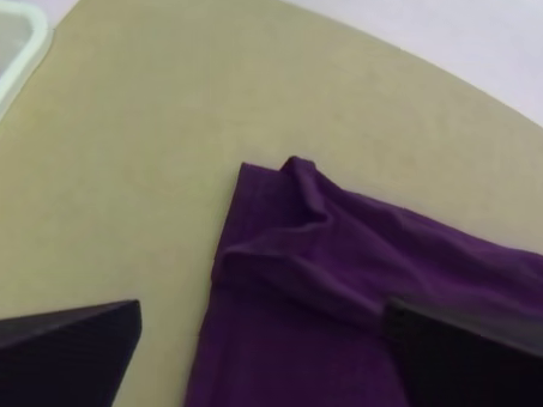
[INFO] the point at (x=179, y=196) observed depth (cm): 30
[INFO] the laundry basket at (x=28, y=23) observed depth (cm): 32
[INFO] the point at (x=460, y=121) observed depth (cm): 41
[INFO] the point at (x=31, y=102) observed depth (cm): 30
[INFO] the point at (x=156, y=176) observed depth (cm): 30
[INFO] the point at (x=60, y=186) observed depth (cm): 28
